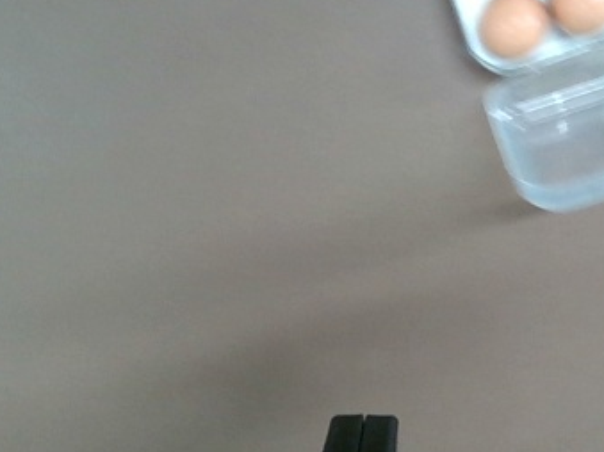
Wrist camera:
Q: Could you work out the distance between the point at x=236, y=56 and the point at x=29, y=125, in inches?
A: 6.0 in
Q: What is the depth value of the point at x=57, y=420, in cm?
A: 56.1 cm
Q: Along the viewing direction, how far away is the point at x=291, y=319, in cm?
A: 50.4 cm
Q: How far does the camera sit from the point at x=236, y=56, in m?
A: 0.462 m
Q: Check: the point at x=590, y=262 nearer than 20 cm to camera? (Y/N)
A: N
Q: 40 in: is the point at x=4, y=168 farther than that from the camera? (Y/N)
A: N
